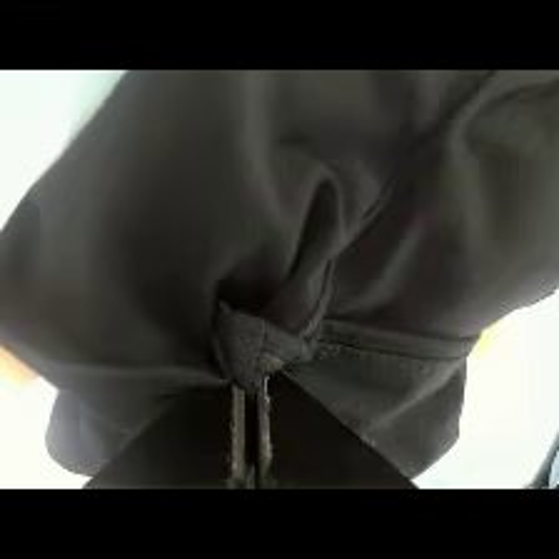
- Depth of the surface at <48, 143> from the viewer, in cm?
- About 14.5cm from the camera.
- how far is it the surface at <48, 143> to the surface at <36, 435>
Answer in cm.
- That's roughly 8.6cm.
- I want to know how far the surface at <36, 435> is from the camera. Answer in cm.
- The camera is 17.7cm from the surface at <36, 435>.
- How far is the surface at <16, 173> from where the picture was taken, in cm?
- About 14.2cm from the camera.
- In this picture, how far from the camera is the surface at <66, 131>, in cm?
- Close to 14.7cm.
